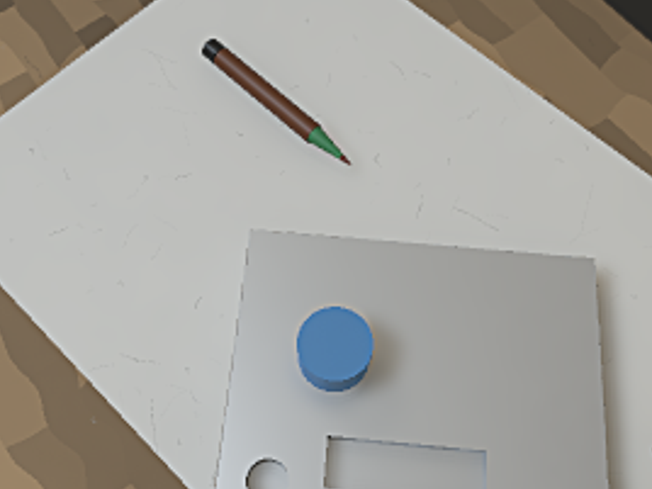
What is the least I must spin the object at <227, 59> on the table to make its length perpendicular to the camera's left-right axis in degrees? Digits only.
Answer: 48
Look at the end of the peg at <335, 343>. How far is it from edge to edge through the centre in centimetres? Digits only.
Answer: 2.5
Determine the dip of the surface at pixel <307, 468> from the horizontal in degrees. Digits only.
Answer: 0
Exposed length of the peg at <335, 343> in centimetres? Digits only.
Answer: 1.7
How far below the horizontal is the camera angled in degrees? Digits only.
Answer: 66
